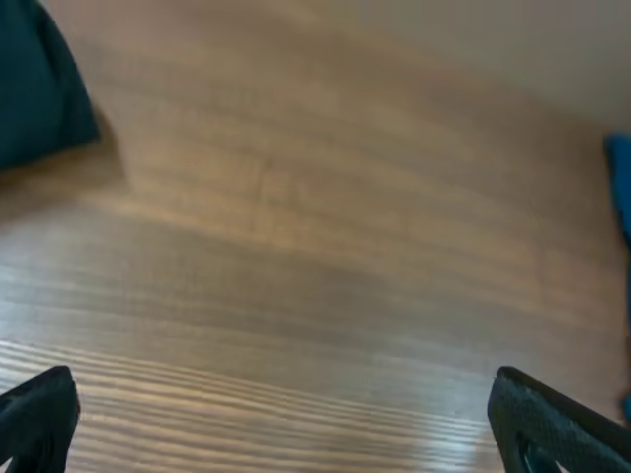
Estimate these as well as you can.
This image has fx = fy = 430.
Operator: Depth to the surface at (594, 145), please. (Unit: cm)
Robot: About 73 centimeters
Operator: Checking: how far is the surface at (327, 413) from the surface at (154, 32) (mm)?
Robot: About 427 millimeters
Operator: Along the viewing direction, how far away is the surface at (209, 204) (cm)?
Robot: About 39 centimeters
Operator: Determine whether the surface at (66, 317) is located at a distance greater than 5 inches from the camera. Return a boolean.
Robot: True
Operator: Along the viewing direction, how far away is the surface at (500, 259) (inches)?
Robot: About 21 inches
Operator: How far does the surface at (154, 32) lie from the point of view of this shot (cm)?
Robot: About 45 centimeters
